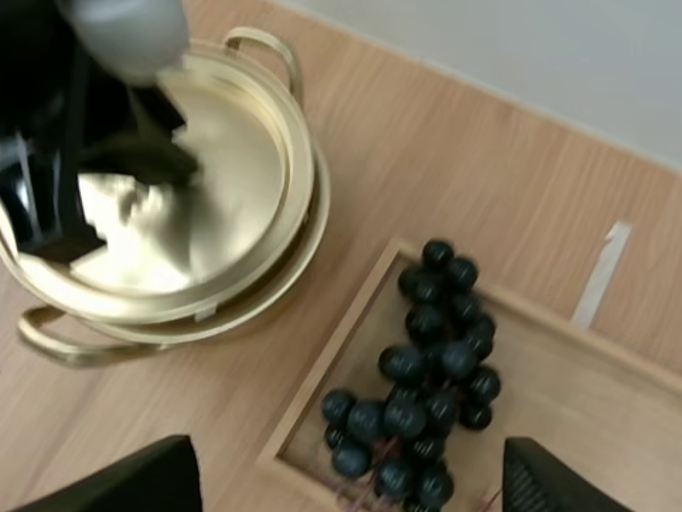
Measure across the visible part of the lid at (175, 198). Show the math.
Physical size ≈ 17.2 cm
Endpoints: (39, 295), (299, 110)
Apparent size = √((299 - 39)² + (295 - 110)²) = 319 px
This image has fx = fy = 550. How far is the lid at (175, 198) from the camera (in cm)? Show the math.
Depth = focal length · physical size / apparent size = 550 · 17.2 / 319 = 29.7 cm
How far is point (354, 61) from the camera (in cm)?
42.2
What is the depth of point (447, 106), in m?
0.408
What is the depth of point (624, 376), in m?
0.333
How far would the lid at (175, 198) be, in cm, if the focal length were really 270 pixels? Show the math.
Depth = focal length · physical size / apparent size = 270 · 17.2 / 319 = 14.6 cm
